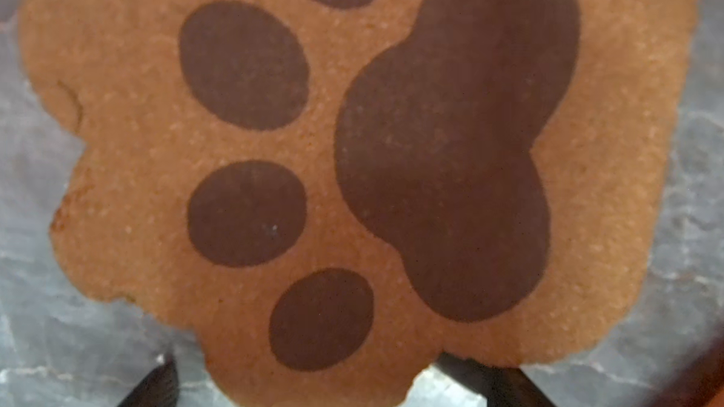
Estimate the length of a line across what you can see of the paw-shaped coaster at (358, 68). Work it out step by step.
Physical span ≈ 13.0 cm
Edges: (20, 38), (663, 168)
Apparent span = sqrt((663 - 20)^2 + (168 - 38)^2) = 656 px
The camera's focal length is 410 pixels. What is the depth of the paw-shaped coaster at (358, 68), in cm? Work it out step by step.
Distance from the camera = focal length * physical span / apparent span = 410 * 13.0 / 656 = 8.1 cm
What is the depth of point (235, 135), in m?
0.082
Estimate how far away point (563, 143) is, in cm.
8.2
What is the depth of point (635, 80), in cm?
7.9
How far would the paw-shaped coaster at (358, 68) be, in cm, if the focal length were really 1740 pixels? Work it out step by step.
Distance from the camera = focal length * physical span / apparent span = 1740 * 13.0 / 656 = 34.5 cm
